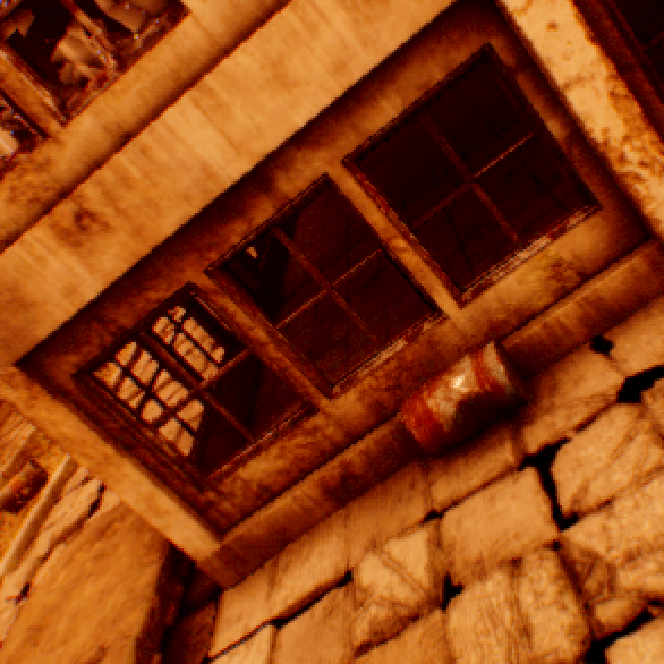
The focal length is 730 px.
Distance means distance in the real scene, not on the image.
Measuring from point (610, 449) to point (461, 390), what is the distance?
1.21 m

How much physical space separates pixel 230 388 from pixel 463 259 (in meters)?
3.13

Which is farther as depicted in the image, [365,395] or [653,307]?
[365,395]

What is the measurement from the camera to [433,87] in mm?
5093

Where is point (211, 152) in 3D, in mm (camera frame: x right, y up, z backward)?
(-850, 1308, -5233)

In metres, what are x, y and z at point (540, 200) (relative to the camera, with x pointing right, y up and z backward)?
(2.24, 1.42, -7.49)

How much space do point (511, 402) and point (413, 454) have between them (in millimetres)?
1220

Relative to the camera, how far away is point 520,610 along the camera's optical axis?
13.9ft

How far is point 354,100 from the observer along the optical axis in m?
5.15

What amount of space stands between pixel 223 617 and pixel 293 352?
2482mm

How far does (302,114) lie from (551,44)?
70.7 inches

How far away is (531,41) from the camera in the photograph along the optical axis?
4737 millimetres

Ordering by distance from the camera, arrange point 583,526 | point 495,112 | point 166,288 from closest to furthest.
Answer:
point 583,526, point 166,288, point 495,112

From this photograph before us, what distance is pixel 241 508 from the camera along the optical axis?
682cm

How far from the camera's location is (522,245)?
5.69 m

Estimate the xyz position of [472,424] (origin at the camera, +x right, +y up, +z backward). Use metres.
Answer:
(1.12, -0.71, -5.67)

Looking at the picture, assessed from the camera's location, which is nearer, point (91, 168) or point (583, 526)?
point (583, 526)

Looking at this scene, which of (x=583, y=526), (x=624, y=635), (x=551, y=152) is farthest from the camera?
(x=551, y=152)

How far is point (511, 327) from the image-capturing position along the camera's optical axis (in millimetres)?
5931

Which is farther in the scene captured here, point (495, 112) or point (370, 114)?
point (495, 112)

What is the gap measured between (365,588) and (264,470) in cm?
162

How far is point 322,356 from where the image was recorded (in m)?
8.49

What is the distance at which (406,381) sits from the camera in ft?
20.3
